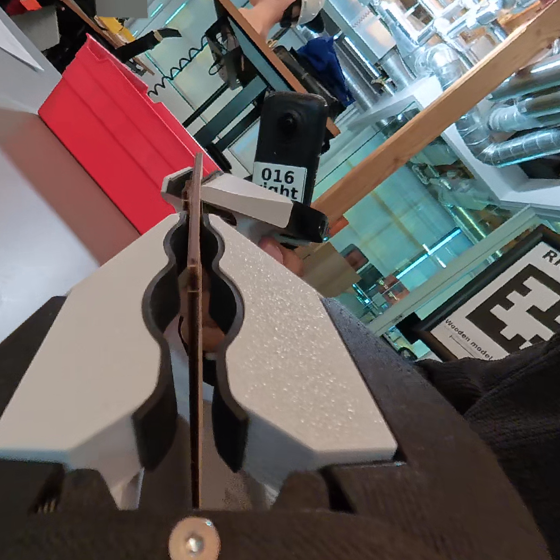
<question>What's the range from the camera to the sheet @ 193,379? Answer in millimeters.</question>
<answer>That's 125 mm.</answer>
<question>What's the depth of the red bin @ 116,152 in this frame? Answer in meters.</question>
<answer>Around 0.429 m.</answer>
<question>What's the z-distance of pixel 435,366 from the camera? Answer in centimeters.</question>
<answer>46.5 cm, roughly.</answer>
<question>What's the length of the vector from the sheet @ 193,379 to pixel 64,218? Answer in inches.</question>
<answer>Approximately 10.1 in.</answer>
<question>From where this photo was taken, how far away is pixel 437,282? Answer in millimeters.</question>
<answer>Estimated at 4100 mm.</answer>
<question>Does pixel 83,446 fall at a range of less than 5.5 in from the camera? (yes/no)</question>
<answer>Yes.</answer>
